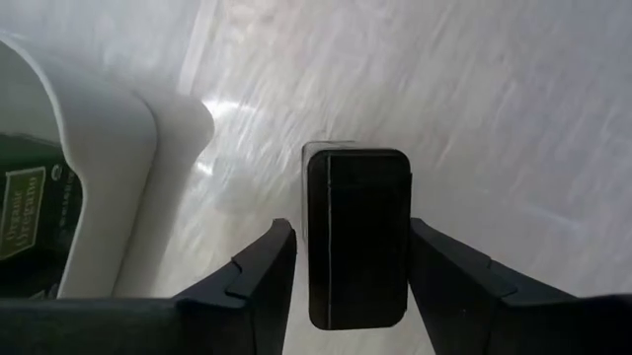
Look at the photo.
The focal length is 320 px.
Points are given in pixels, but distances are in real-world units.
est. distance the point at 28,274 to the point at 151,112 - 8.8 centimetres
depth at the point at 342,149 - 9.4 centimetres
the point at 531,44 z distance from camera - 17.4 centimetres
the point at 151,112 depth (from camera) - 16.3 centimetres
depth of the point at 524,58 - 17.4 centimetres
